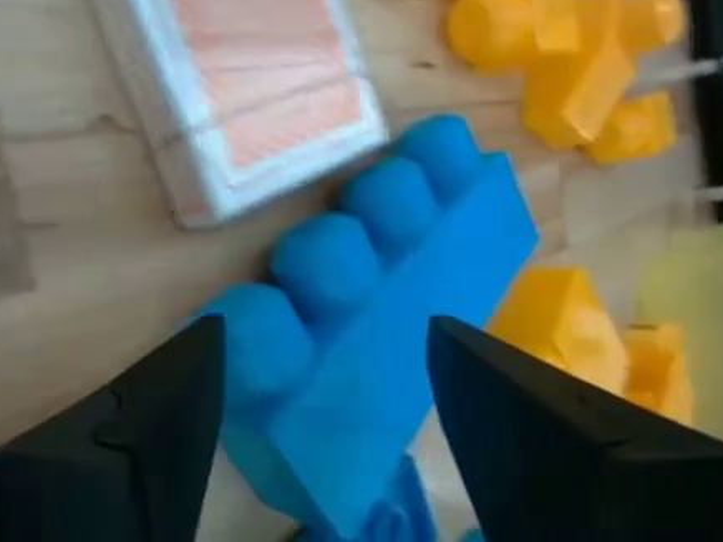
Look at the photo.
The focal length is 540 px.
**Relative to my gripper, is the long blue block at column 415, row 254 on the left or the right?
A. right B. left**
A

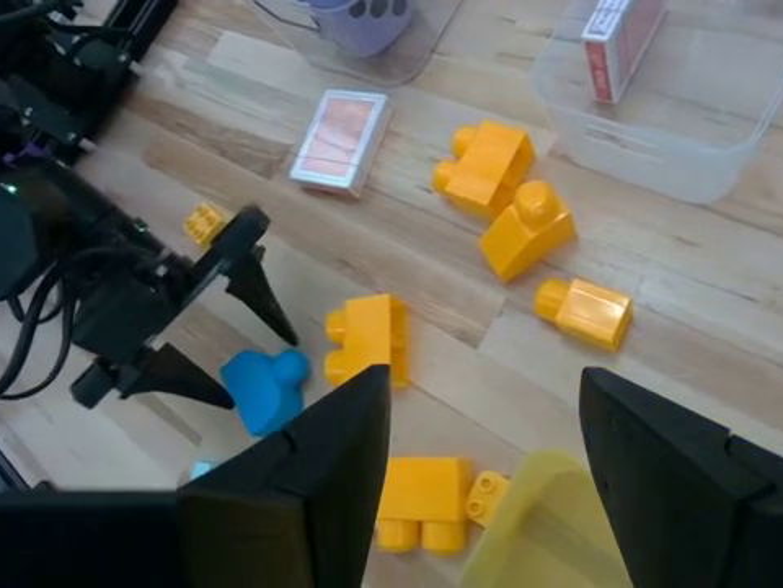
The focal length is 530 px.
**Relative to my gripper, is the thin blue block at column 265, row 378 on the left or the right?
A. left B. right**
A

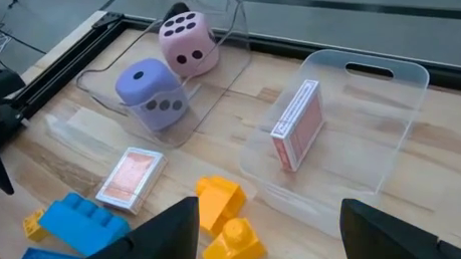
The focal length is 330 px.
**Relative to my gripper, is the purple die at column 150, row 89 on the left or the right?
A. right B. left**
B

